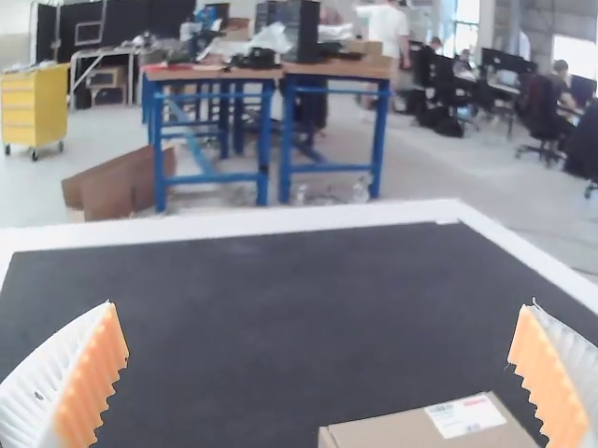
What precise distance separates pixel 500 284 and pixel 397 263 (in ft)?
0.650

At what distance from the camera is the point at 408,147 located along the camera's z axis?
18.927 ft

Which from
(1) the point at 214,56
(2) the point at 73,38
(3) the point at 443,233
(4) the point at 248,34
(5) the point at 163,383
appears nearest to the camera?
(5) the point at 163,383

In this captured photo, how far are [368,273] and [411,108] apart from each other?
252.92 inches

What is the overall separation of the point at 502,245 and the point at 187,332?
28.12 inches

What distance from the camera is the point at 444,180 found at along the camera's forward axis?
464.3 cm

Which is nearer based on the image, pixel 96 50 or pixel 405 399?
pixel 405 399

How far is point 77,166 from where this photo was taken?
4.045 metres

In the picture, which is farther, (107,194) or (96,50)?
(96,50)

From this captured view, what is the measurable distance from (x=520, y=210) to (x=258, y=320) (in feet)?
12.408

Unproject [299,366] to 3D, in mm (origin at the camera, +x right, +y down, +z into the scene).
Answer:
(-29, 168, 634)

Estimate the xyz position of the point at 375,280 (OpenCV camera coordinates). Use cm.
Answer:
(9.0, 8.1, 87.7)

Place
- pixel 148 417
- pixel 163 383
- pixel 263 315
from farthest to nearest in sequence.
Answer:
pixel 263 315 → pixel 163 383 → pixel 148 417

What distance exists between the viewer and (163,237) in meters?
0.972

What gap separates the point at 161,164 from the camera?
3.040 meters

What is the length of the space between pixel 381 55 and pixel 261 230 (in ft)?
8.833

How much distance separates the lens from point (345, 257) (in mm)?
959

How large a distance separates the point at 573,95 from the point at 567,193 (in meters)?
1.731

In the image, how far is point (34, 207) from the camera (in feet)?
10.210

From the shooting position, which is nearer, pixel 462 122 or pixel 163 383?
pixel 163 383

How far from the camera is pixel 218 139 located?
463.0 cm

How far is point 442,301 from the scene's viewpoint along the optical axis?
822 mm

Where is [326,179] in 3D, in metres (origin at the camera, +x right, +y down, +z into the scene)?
(0.033, -0.418, 4.028)
